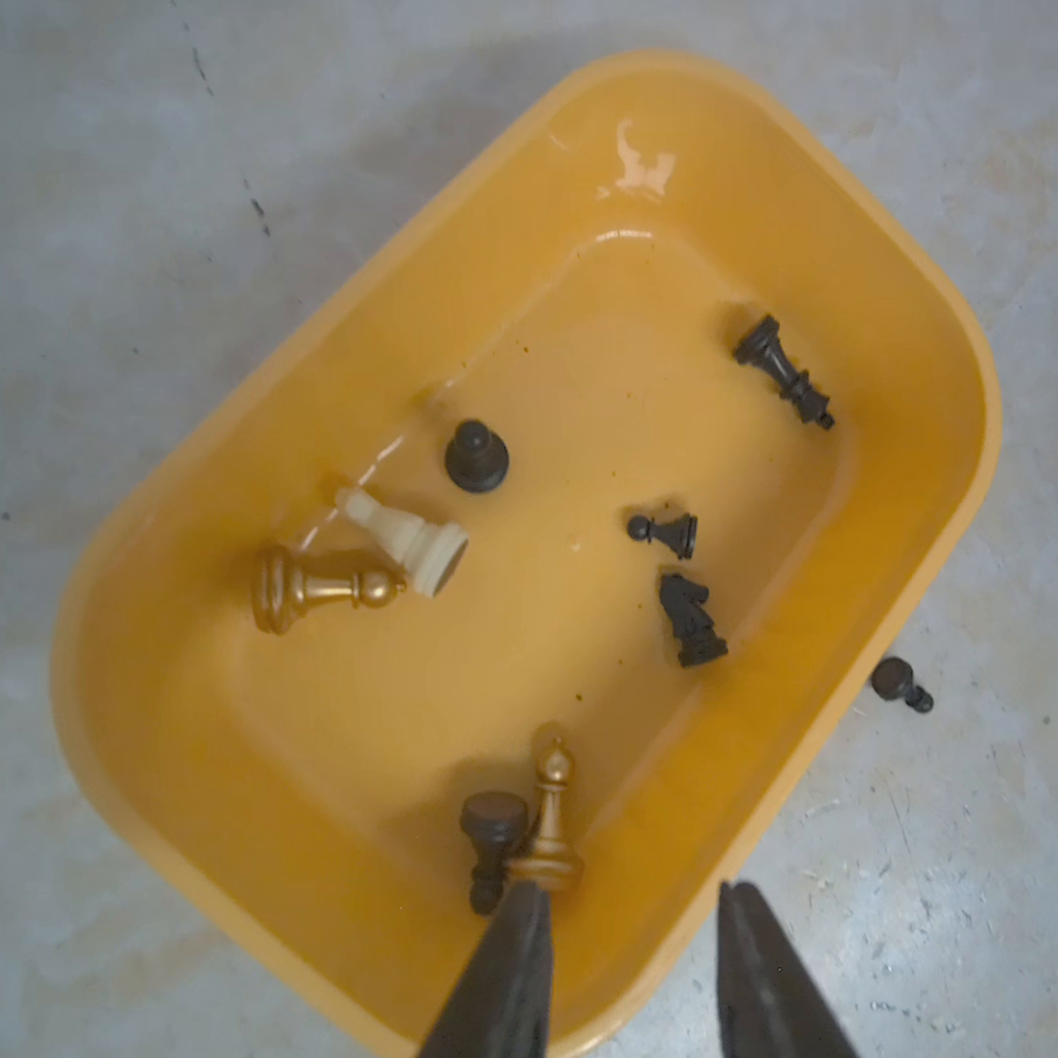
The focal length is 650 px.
1. Grasp planning: width of the box?
6.5 inches
2. Looking at this picture, how long is the box?
9.6 inches
